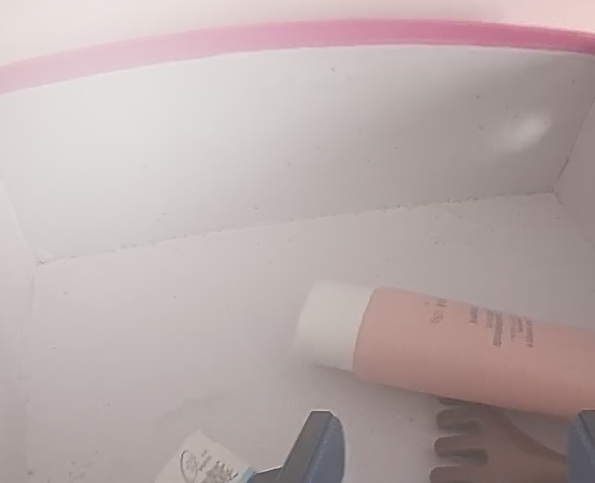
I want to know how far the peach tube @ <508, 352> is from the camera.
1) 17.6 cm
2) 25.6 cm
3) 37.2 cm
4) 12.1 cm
1
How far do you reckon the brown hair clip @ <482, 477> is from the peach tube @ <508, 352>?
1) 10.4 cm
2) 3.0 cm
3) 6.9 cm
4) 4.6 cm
4
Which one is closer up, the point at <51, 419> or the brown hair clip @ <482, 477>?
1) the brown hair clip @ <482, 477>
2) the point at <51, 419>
1
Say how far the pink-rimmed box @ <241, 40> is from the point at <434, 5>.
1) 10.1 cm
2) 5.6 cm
1
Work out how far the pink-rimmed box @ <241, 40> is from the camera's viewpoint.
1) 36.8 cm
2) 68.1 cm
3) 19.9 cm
3
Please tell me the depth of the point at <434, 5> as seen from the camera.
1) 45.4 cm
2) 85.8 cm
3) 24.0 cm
3
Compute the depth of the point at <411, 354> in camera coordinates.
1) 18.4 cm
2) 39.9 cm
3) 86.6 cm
1
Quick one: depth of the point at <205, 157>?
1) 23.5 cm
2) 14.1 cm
1
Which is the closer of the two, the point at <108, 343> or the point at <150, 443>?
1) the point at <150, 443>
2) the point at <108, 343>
1
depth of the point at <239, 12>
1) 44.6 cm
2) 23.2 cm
2
